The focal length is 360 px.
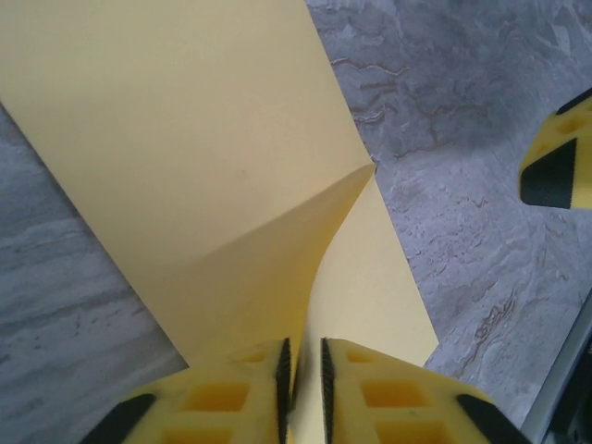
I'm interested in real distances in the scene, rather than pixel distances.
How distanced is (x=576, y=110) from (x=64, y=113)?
6.94 inches

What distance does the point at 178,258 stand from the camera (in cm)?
9.8

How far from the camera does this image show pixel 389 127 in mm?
150

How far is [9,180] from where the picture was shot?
0.077 m

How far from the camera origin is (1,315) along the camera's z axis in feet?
0.250

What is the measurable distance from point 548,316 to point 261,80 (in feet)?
0.845

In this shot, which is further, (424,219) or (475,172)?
(475,172)

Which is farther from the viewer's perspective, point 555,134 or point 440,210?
point 440,210

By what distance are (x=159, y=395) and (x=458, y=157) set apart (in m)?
0.169

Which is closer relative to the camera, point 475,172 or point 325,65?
point 325,65

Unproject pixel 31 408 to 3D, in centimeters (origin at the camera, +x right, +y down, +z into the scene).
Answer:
(-5.9, 4.1, 7.9)

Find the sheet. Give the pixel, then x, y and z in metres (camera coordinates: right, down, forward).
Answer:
(185, 139), at (-0.032, -0.023, 0.099)

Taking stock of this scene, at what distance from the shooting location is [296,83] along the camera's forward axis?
0.121m

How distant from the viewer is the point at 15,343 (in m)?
0.078

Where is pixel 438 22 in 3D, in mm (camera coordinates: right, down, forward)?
(65, -94, 170)

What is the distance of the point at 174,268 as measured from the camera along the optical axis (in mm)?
98

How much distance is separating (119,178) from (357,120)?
0.286 feet

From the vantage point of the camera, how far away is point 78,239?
8.4 cm
